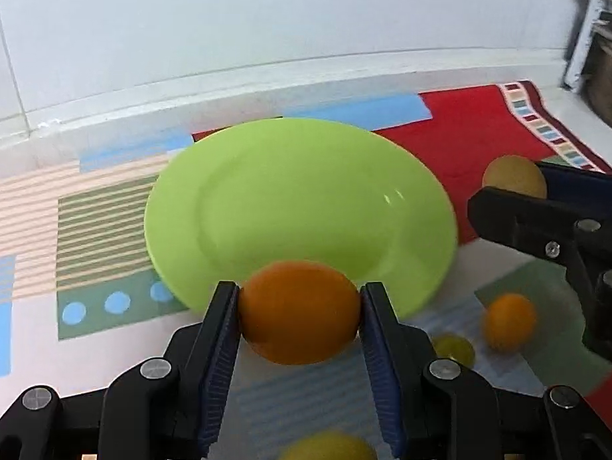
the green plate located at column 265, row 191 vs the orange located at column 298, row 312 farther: The green plate.
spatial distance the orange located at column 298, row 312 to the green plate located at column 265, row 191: 22 centimetres.
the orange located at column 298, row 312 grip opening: 3 centimetres.
